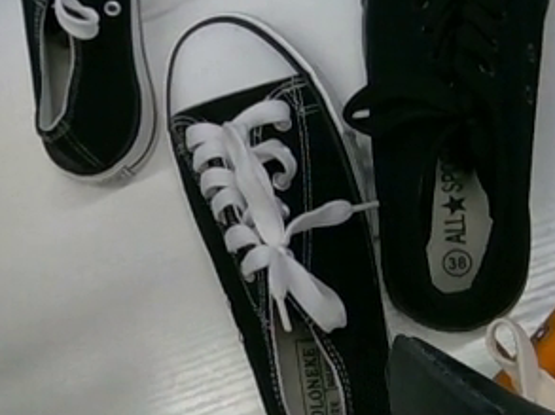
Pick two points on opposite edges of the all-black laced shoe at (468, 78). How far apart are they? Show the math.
True size ≈ 8.0 cm
Endpoints: (365, 70), (539, 84)
Size in pixels = √((539 − 365)² + (84 − 70)²) = 175 px
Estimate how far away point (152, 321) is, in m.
0.407
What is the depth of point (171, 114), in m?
0.388
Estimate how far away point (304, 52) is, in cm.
40.8
